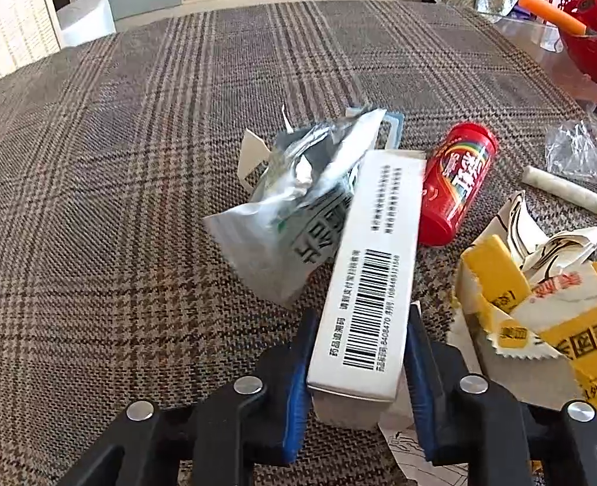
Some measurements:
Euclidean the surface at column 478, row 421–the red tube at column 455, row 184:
14.5 centimetres
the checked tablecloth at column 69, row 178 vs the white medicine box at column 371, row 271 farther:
the checked tablecloth
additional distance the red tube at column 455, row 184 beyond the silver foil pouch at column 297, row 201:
5.6 centimetres
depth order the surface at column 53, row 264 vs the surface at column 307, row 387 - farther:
the surface at column 53, row 264
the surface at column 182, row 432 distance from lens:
7.2 centimetres
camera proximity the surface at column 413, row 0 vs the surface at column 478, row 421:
the surface at column 478, row 421
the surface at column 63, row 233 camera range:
20.2 centimetres
